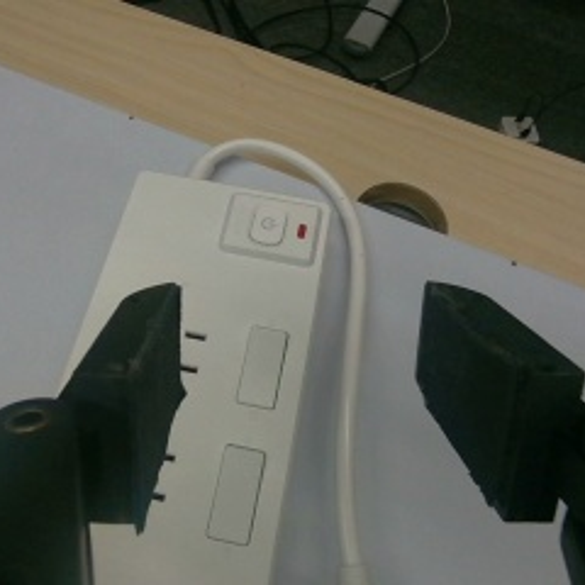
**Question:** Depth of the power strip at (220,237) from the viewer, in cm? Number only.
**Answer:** 21.4

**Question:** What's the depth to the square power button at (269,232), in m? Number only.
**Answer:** 0.213

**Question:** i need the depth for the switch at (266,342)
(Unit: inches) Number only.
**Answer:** 7.7

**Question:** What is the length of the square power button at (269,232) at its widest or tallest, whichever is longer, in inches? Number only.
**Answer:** 1.5

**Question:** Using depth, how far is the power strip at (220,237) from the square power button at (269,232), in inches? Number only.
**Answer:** 0.8

